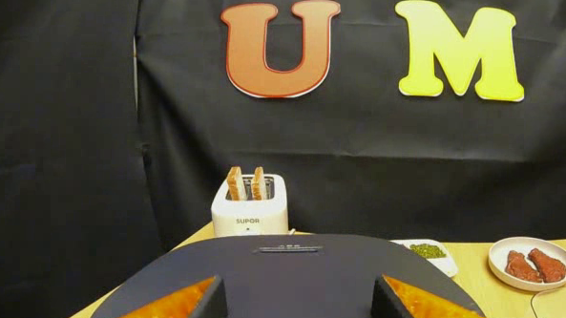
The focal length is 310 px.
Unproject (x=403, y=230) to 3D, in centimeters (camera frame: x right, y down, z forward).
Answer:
(30.8, 21.1, 72.2)

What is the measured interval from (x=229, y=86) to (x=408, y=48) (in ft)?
1.529

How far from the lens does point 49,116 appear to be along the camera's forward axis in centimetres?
58.9

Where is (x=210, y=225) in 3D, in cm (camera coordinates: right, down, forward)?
(-18.4, 18.9, 73.2)

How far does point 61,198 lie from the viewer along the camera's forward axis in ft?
2.063

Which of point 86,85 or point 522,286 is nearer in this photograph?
point 522,286

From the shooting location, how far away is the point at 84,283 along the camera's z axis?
65.9 centimetres

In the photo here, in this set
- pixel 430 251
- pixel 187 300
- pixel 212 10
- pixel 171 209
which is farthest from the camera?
pixel 171 209

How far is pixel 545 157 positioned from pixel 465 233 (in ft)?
1.088

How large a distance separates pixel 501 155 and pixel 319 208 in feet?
1.654

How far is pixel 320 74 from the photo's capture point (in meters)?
0.711

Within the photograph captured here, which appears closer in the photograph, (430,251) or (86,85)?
(430,251)

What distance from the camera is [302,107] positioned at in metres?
0.731

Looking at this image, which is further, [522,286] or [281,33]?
[281,33]

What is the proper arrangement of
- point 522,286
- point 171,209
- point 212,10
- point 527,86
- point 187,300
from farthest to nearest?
point 171,209 → point 212,10 → point 527,86 → point 522,286 → point 187,300

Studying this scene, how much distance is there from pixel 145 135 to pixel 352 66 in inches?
24.13

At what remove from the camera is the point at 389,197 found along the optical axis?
2.353 feet

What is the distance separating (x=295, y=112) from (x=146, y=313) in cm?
66.8

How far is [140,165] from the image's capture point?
82.7cm

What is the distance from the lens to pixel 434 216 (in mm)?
698

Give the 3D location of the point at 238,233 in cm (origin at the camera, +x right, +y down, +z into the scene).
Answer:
(-7.2, 13.3, 46.4)

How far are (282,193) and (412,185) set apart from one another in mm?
367

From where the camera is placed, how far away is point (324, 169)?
0.741 metres
